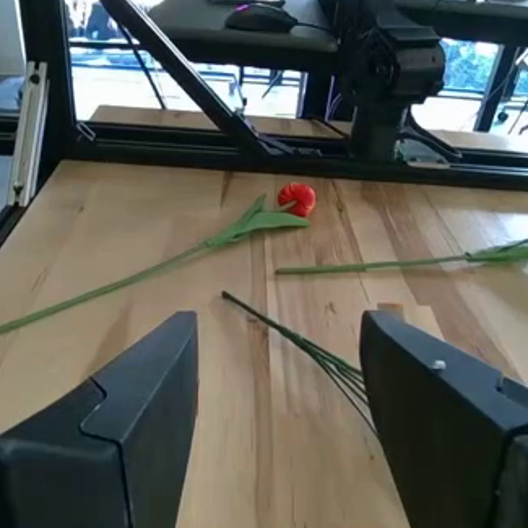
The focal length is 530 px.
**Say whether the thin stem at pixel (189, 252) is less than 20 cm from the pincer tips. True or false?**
False

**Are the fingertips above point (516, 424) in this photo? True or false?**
True

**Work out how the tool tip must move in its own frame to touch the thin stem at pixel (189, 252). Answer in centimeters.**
5.5 cm to the left, 11.3 cm down and 33.3 cm forward

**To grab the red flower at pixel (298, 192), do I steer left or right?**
Right

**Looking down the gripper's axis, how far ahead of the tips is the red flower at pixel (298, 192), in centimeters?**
40.2 cm

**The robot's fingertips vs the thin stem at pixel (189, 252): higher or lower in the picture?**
Lower

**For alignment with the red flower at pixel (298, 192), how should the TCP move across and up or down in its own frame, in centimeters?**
4.5 cm to the right and 7.7 cm down

